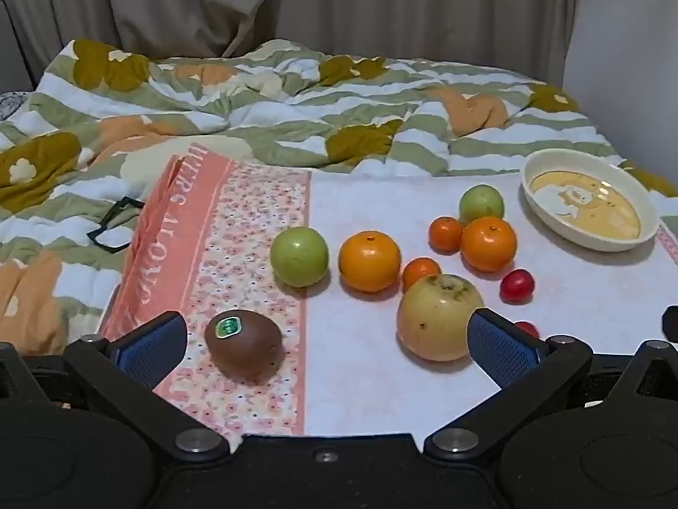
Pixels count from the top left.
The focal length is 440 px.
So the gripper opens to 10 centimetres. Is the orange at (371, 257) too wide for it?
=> No.
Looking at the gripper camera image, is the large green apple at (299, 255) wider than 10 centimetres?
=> No.
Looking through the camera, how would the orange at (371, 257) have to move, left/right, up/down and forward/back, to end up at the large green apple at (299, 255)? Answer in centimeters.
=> 6.3 centimetres left; 0.2 centimetres up; 0.4 centimetres forward.
